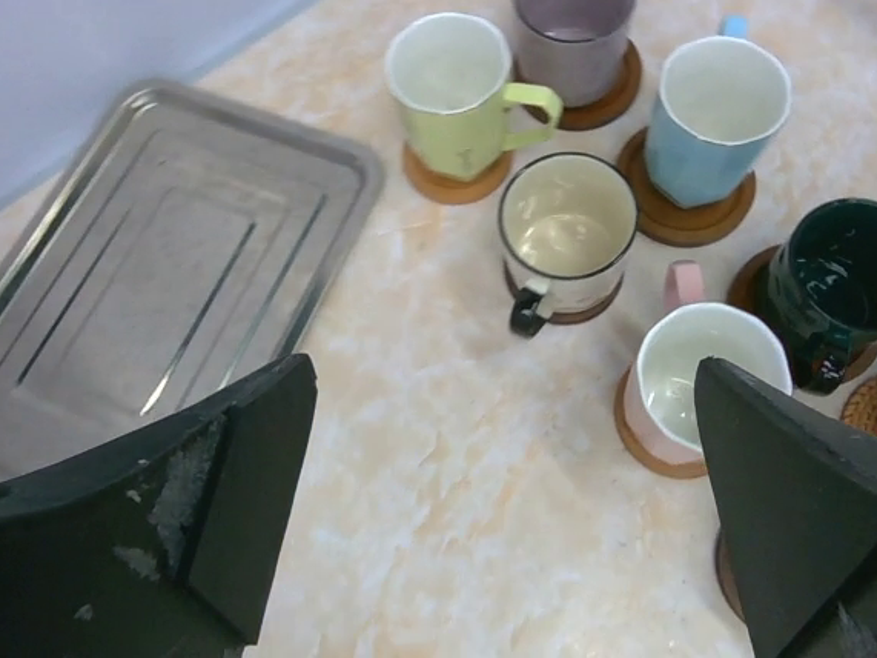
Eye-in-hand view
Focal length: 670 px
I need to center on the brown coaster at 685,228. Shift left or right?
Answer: Right.
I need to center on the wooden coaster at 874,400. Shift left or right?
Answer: Right.
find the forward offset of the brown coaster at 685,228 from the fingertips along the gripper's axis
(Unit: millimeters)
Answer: 279 mm.
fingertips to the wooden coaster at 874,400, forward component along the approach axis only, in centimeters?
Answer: 15.5 cm.
